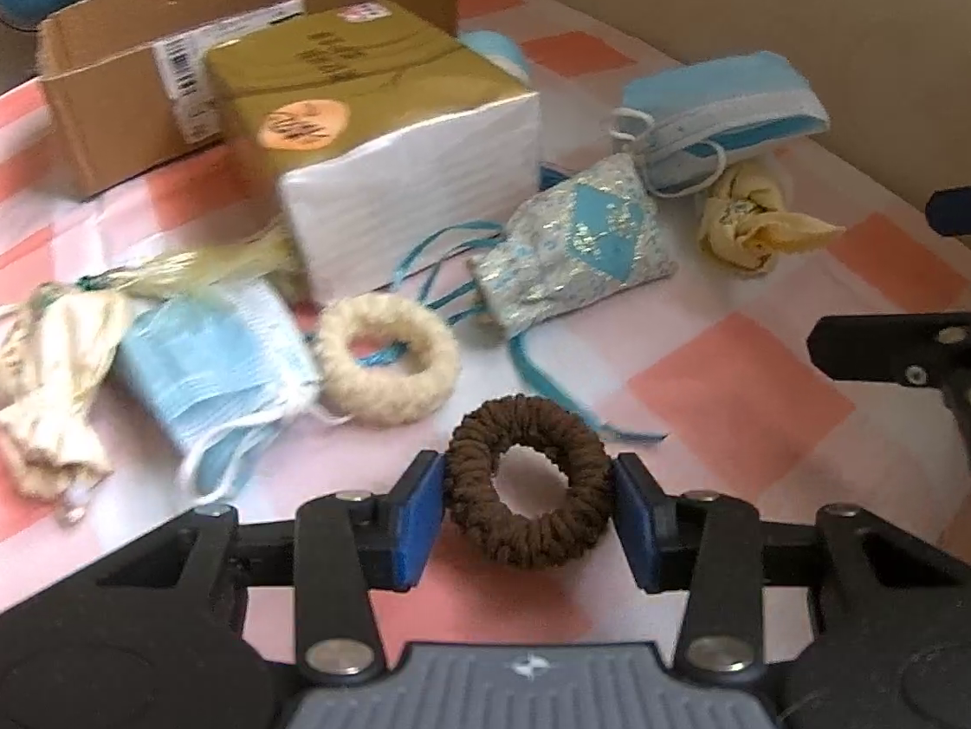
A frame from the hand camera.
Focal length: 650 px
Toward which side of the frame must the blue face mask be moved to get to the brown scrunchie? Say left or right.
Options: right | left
right
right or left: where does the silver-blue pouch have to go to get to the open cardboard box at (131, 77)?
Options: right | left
left
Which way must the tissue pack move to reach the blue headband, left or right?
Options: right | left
right
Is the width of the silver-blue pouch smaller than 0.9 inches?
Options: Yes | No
No
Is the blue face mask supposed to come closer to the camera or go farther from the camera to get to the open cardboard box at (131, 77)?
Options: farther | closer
farther
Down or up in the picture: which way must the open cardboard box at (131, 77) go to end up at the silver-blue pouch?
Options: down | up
down
